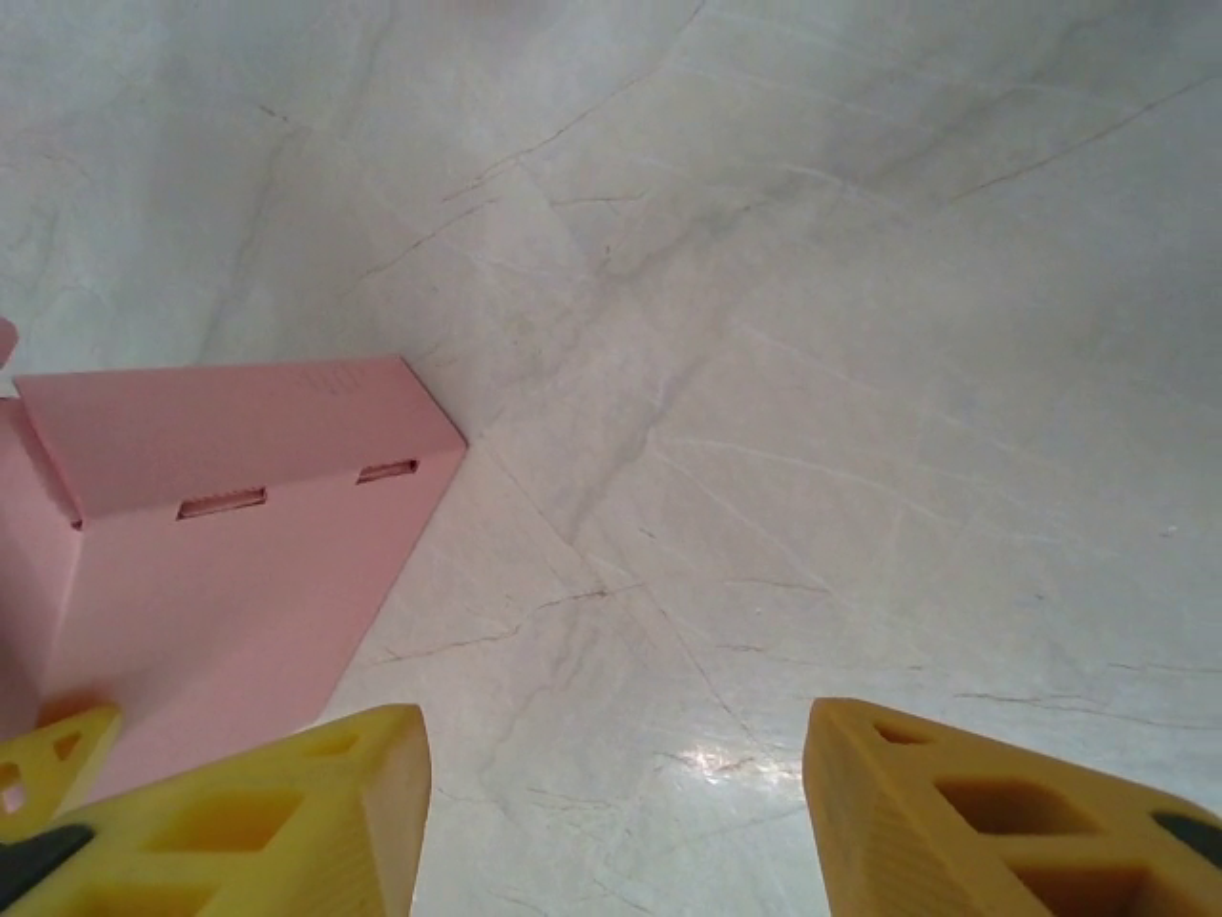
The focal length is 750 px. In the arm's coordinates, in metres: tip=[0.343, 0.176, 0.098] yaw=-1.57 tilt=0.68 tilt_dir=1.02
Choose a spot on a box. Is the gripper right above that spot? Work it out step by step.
Box: at (214, 524)
Where the gripper would land: (836, 580)
Gap right in the image ≈ -0.114 m
Gap up in the image ≈ 0.014 m
Image right, in the arm's axes = (cos(yaw), sin(yaw)) = (cos(-1.57), sin(-1.57)) = (0.001, -1.000)
Image up, in the arm's axes = (-sin(yaw), cos(yaw)) = (1.000, 0.001)
Move = gap right × image right + gap up × image up = -0.114 × (0.001, -1.000) + 0.014 × (1.000, 0.001) = (0.014, 0.114) m
Goal = tip + move = (0.343, 0.176) + (0.014, 0.114) = (0.357, 0.290) m
Length of the move = √(0.014² + 0.114²) = 0.115 m
Lined up (within 0.02 m)? 0.115 ≥ 0.02, so no
